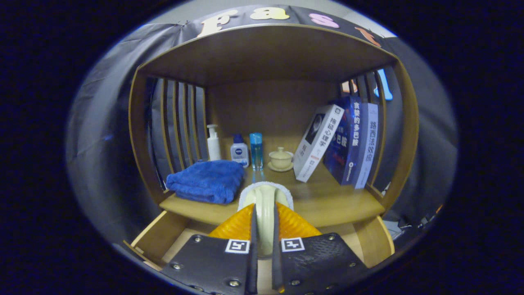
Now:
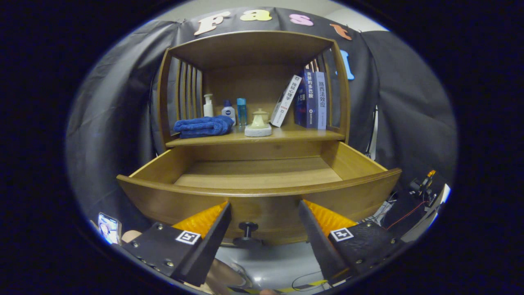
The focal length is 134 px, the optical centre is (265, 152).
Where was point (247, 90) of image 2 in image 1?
[264, 117]
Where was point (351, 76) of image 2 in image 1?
[389, 96]
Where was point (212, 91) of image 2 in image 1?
[219, 116]
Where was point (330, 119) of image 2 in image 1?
[374, 176]
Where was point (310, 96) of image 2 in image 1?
[354, 142]
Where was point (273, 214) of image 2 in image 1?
out of view
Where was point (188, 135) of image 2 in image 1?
[184, 196]
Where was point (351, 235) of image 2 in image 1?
on the gripper
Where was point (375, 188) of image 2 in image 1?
out of view
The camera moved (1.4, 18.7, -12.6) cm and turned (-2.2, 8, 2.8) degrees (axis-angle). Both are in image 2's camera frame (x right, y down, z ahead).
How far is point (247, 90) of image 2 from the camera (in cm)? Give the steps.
Same point in image 1: (264, 117)
Lens distortion: too large to triangulate
Depth by eye ≈ 59.1 cm
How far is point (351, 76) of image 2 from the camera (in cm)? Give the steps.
Same point in image 1: (389, 96)
Lens distortion: too large to triangulate
Depth by eye ≈ 61.0 cm
